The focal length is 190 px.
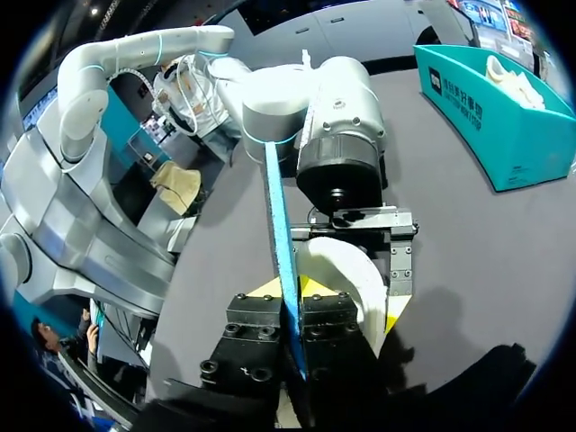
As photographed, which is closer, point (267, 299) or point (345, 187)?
point (267, 299)

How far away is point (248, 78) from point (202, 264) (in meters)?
0.341

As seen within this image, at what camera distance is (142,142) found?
150.8 centimetres

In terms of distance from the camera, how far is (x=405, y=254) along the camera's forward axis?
0.142 metres

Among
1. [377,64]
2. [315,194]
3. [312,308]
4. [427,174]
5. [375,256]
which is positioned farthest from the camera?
[377,64]

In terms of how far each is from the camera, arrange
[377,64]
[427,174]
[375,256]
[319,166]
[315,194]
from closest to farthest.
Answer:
[319,166], [315,194], [375,256], [427,174], [377,64]

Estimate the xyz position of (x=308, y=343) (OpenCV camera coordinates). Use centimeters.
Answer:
(0.7, 5.5, 6.2)

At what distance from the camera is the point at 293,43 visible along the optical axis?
1.623 meters

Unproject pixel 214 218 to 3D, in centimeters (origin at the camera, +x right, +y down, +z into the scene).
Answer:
(-17.5, 2.5, 40.8)

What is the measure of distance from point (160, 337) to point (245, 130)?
0.452 meters

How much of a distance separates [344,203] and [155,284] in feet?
2.338

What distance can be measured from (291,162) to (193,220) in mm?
723

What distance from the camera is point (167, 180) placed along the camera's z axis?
5.681ft

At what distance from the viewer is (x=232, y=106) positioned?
0.332 meters

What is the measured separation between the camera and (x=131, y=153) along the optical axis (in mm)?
1352

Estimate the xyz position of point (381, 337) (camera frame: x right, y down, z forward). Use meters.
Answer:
(0.064, 0.094, 0.103)

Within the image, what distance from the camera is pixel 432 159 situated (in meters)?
0.243

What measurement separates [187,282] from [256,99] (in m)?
0.354

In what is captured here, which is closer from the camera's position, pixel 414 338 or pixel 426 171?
pixel 414 338

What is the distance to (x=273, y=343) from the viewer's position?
0.063 metres

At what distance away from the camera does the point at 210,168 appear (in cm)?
258.2

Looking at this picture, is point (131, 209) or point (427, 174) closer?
point (427, 174)

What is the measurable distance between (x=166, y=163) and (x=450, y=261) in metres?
2.265
